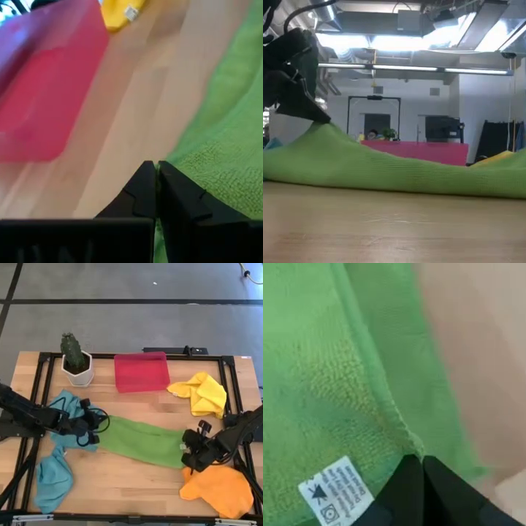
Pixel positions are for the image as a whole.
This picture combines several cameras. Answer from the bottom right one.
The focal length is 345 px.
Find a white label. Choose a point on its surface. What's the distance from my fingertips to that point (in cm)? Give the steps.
Where the fingertips would meet: pixel (426, 470), depth ≈ 10.9 cm
White label: pixel (334, 496), depth ≈ 15.1 cm
Ahead = object depth − fingertip depth = 15.1 − 10.9 = 4.2 cm
Right of the fingertips ≈ -3.6 cm
Down from the fingertips ≈ 1.9 cm
Distance = √(ahead² + right² + down²) = √(4.2² + (-3.6)² + 1.9²) = 5.8 cm
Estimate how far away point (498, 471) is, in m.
0.171
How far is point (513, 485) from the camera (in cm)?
17.1
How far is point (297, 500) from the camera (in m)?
0.150
